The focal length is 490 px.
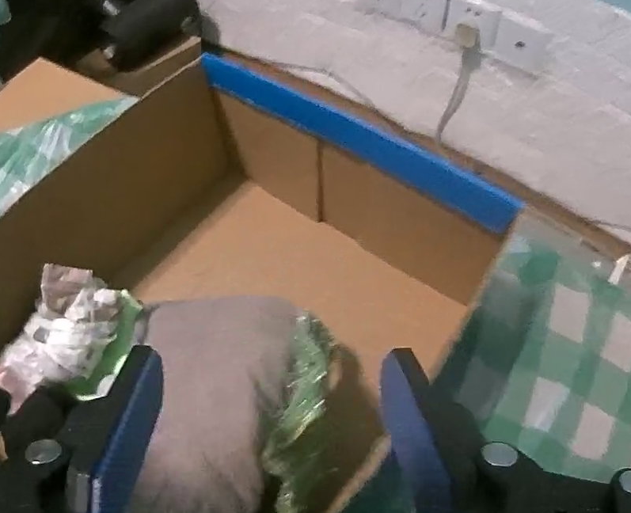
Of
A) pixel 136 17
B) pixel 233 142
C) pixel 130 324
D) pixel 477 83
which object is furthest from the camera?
pixel 136 17

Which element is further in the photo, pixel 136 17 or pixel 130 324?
pixel 136 17

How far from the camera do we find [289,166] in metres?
0.330

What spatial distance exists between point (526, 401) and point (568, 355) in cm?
4.7

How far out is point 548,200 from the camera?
82.3cm

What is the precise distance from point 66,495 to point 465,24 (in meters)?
0.785

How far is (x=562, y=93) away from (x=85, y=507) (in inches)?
31.06

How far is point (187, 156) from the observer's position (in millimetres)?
337

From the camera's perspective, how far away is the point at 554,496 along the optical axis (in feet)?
0.227

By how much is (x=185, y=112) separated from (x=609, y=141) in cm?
66.5

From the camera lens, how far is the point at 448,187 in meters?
0.243

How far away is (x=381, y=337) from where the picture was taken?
12.14 inches

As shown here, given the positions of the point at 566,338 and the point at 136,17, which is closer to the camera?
the point at 566,338

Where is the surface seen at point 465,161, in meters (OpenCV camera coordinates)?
(0.286, -0.177, 0.884)

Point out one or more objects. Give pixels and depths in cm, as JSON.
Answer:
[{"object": "grey cloth", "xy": [210, 404], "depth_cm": 20.1}]

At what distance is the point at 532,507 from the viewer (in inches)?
2.58

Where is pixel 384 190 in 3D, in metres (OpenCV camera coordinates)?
(0.040, -0.038, 0.282)

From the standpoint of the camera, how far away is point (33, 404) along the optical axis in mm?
243
